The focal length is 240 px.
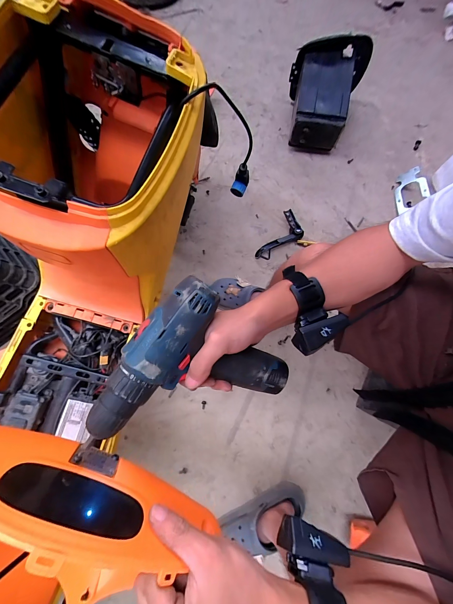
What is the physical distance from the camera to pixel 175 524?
217mm

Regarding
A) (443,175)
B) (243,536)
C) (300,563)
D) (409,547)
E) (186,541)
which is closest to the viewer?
(186,541)

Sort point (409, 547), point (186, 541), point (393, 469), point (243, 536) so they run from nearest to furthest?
1. point (186, 541)
2. point (409, 547)
3. point (393, 469)
4. point (243, 536)

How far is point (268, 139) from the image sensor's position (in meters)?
1.161

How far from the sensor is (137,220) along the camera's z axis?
31.3 centimetres

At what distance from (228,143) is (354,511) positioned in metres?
1.438

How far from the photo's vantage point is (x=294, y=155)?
1.103m

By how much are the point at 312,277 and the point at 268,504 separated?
2.114 feet

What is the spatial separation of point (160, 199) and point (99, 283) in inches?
9.82

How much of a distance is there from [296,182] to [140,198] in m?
0.931

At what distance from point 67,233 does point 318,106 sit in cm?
110.1

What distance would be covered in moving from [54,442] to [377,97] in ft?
5.772

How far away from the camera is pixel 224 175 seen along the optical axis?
42.32 inches

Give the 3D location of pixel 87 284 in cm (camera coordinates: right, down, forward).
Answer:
(-28.1, -3.6, 49.3)

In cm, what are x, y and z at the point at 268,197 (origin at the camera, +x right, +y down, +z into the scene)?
(17.5, -43.5, 101.1)

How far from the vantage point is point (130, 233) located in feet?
1.035

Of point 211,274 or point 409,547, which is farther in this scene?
point 211,274

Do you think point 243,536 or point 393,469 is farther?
point 243,536

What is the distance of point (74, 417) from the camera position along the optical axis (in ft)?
1.704

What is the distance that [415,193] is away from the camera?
982 mm

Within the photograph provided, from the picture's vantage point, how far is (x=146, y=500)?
9.36 inches

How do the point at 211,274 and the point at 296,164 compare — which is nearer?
the point at 211,274

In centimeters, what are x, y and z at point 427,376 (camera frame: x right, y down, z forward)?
(33.0, 12.2, 40.1)
